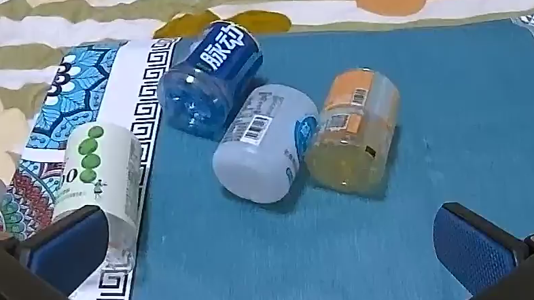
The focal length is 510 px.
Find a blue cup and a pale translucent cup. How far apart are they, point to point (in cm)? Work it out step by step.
Blue cup: pixel (212, 79), depth ≈ 41.3 cm
Pale translucent cup: pixel (263, 142), depth ≈ 35.6 cm
Offset across the image ≈ 6.3 cm
Depth offset = 41.3 − 35.6 = 5.7 cm
Total distance = √(offset across the image² + depth offset²) = √(6.3² + 5.7²) = 8.5 cm
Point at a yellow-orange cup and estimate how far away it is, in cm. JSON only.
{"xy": [355, 130], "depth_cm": 35.6}
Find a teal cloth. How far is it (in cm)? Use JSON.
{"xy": [484, 165], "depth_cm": 39.3}
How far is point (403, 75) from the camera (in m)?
0.481
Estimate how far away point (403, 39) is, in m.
0.521
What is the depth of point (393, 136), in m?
0.426
